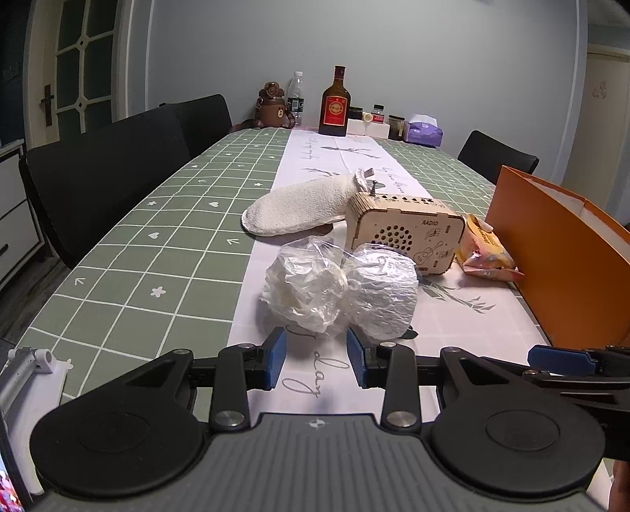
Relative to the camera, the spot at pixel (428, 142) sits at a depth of 1.035 metres.
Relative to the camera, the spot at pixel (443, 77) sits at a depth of 0.961 metres.
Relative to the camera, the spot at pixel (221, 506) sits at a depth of 0.035 metres.
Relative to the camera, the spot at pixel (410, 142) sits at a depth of 1.050 metres.
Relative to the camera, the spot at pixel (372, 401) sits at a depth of 0.173 metres.
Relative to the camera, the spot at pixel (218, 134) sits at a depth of 0.802 metres.
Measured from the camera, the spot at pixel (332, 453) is 0.050 metres away.
